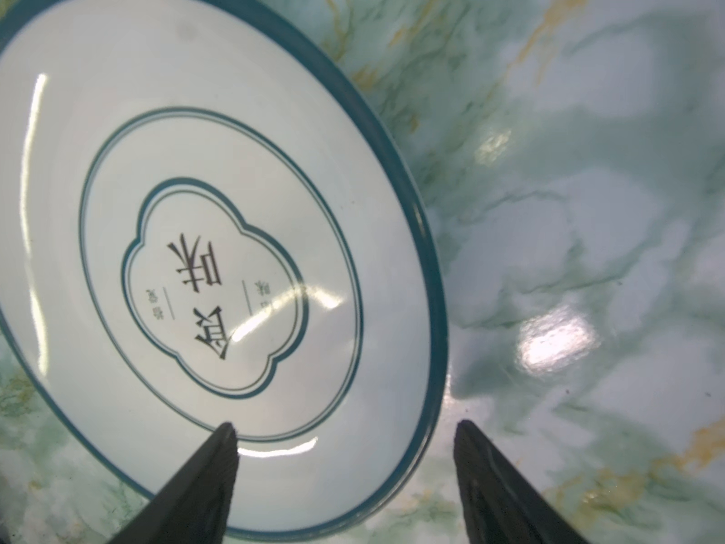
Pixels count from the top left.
Aligning the TCP with the white plate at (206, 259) requires a shift to the left.
In the camera picture, the vertical way to aim at the white plate is up.
Ignoring sideways offset, the white plate is ahead of the fingertips along the approach axis by 3.4 cm.
